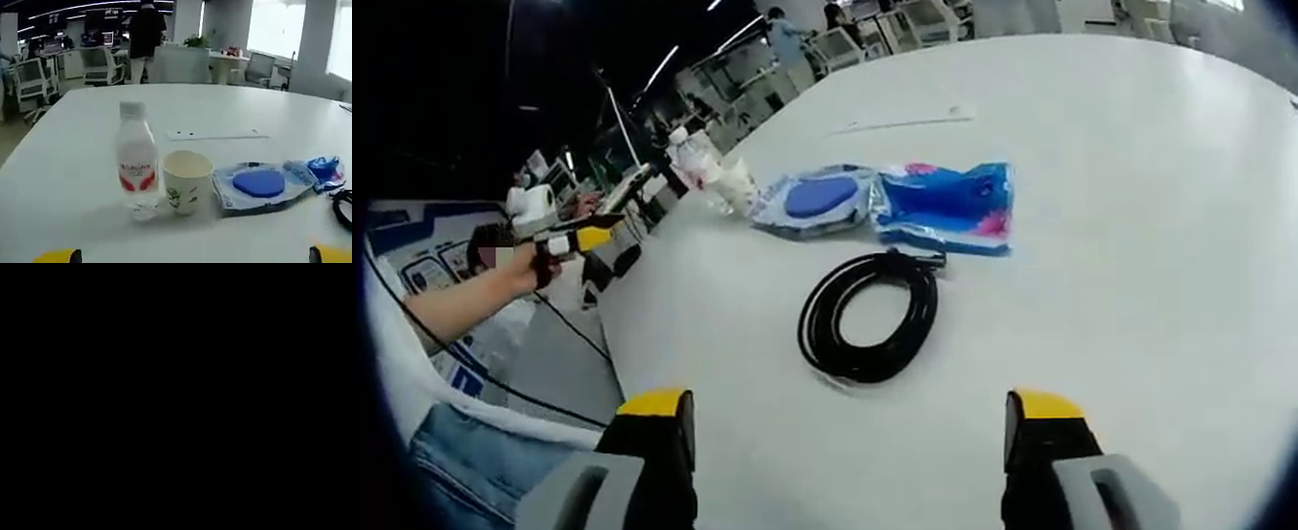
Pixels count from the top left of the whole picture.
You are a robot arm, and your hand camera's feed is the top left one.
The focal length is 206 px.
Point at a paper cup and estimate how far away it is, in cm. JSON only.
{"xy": [187, 182], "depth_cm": 27.0}
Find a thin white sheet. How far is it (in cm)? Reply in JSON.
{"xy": [216, 134], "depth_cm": 55.5}
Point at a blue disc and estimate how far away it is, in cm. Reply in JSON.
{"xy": [258, 183], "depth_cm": 36.9}
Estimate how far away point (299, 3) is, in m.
2.333
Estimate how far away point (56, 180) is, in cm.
34.1
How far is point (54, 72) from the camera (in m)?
2.385
